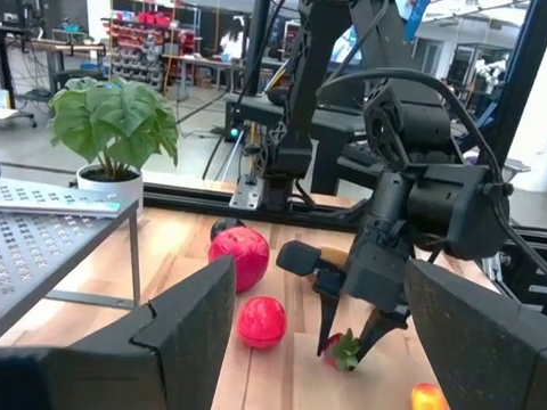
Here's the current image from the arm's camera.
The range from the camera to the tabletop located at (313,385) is 35.7 cm.
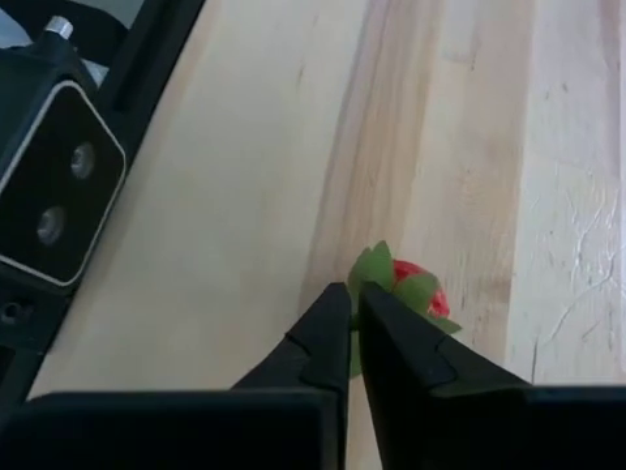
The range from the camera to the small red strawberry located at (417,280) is 13.6 cm.
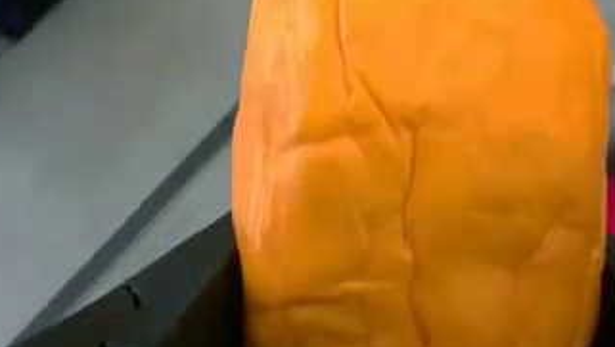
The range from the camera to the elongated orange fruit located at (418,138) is 7.2 cm.
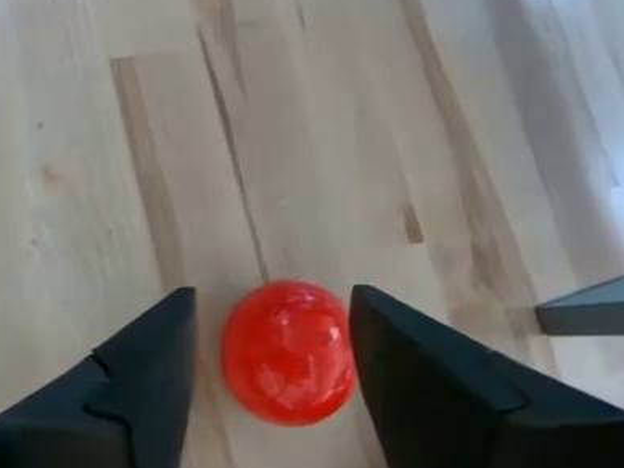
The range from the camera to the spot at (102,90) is 21.2 cm.
